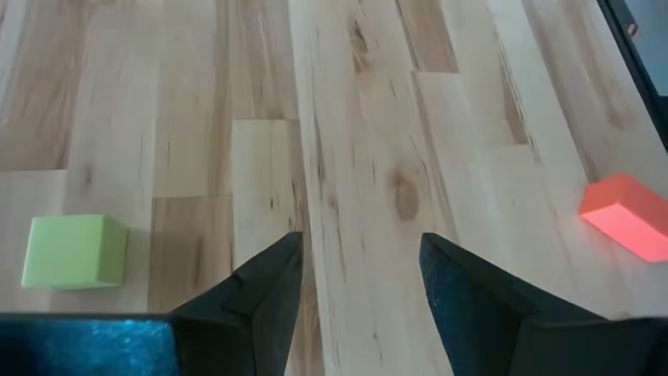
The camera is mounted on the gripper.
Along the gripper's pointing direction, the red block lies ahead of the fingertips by 10.5 cm.
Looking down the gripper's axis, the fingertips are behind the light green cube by 3.1 cm.
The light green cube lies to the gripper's left.
